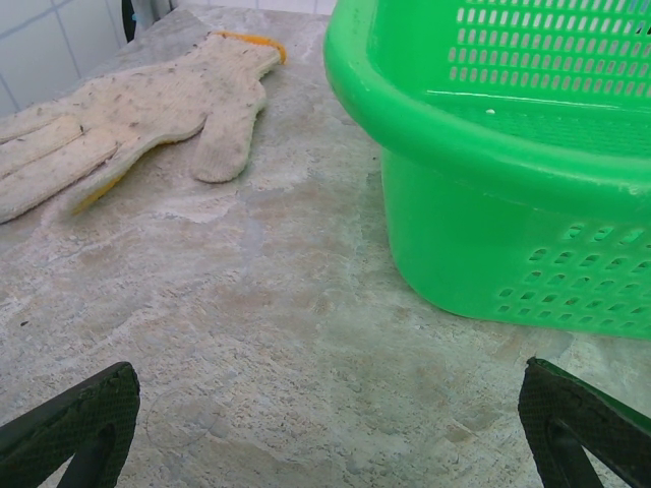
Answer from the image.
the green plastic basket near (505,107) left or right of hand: right
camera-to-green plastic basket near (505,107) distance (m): 0.284
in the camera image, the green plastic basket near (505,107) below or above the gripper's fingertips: above
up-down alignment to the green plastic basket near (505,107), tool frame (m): up: 0.031
